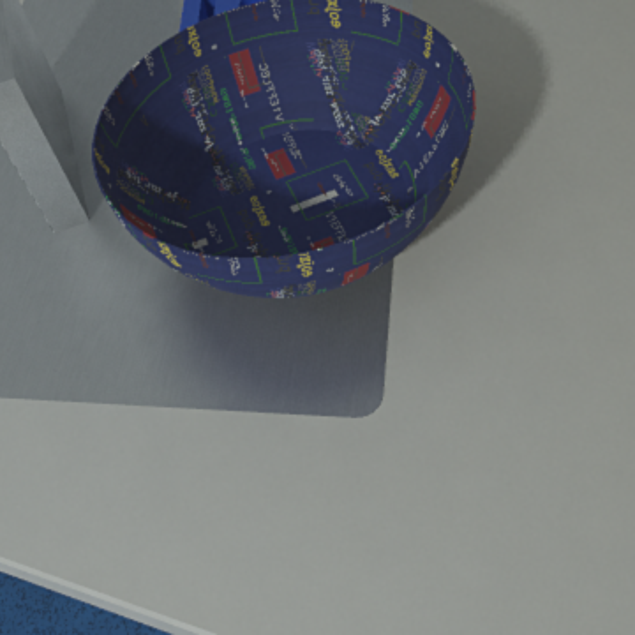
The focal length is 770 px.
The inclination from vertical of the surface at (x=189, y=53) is 10 deg.
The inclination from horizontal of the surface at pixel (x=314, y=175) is 0 deg.
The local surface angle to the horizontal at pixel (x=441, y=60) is 81 deg.
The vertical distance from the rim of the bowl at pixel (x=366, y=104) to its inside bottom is 7 centimetres.
